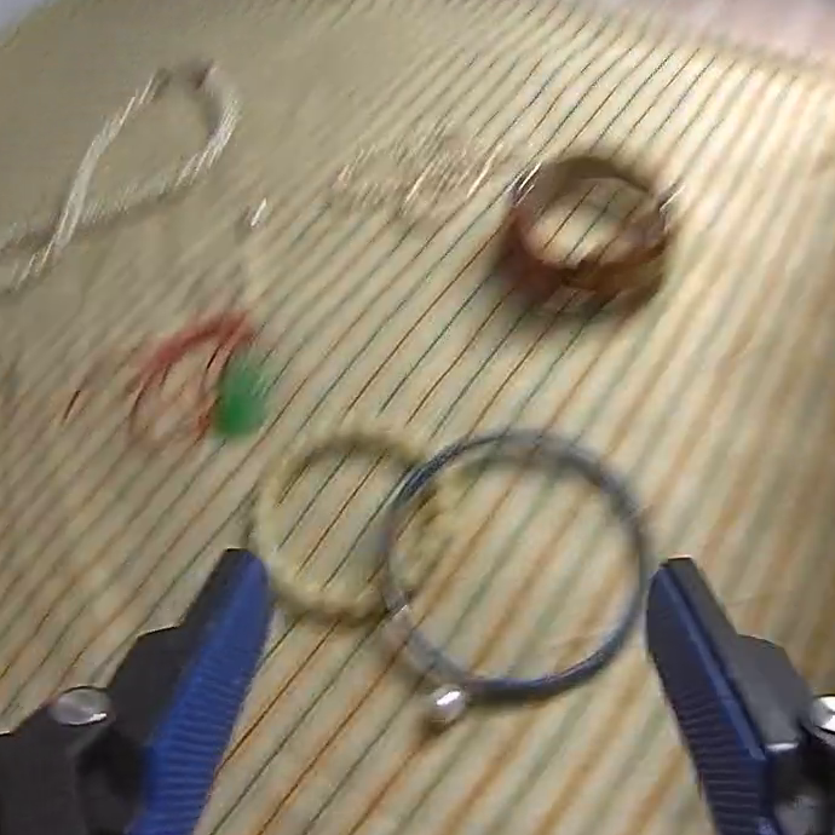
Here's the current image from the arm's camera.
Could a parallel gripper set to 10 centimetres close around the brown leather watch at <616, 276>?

yes

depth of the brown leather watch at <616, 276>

22.2 centimetres

